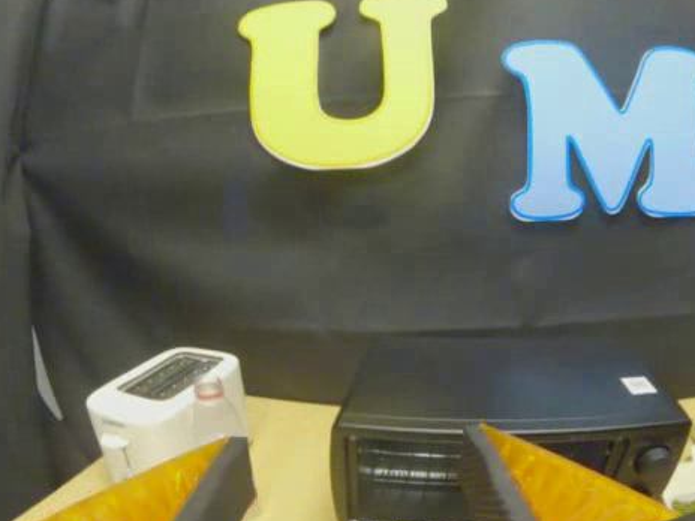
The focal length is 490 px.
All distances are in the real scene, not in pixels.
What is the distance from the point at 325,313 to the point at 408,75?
0.458 meters

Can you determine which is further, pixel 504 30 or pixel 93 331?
pixel 93 331

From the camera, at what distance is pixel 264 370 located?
85.7 cm

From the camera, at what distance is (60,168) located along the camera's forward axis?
2.738 ft

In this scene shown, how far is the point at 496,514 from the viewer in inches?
4.06

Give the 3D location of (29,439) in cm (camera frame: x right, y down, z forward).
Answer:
(-67.6, 45.2, 79.4)

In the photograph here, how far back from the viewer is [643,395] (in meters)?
0.405

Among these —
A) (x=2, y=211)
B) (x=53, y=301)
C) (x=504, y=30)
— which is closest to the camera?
(x=504, y=30)

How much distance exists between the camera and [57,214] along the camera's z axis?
86.2cm

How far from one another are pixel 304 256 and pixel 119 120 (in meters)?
0.468

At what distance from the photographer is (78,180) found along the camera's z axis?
2.735 feet

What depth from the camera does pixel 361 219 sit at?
747mm

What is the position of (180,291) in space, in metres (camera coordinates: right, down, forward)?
(-0.309, 0.068, 0.848)

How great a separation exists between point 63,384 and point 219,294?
52.8 centimetres

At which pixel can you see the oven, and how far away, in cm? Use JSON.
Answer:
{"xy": [510, 412], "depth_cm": 42.2}

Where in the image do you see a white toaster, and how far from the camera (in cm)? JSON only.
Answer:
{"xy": [167, 403], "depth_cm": 53.8}

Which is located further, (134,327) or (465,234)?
(134,327)

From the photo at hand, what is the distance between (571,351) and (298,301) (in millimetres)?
447

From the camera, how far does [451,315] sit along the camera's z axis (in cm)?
75.5
